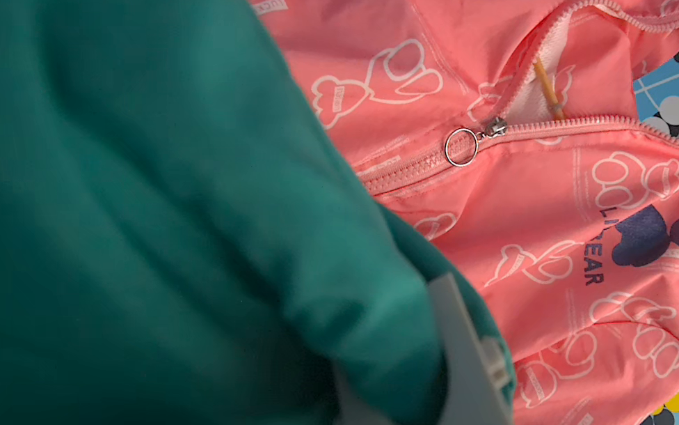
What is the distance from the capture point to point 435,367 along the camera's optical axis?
8.0 cm

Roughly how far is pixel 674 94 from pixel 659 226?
520 mm

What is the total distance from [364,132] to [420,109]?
32mm

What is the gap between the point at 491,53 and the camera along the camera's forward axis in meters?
0.25

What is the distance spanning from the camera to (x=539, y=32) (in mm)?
243

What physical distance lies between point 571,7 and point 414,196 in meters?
0.13

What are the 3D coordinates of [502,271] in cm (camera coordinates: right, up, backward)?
(9.8, -3.3, -26.4)

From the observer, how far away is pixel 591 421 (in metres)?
0.28

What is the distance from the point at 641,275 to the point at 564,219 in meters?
0.06

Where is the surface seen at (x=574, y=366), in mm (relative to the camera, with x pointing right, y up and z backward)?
(153, -94, -277)

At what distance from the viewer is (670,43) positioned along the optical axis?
0.28 meters

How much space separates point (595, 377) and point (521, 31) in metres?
0.21

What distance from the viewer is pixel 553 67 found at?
0.27 m

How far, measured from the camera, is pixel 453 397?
0.248 ft

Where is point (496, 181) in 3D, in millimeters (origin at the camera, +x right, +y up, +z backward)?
(98, 18, -275)

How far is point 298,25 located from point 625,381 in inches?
11.09

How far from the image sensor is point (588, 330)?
0.907ft

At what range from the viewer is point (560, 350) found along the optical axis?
0.912ft
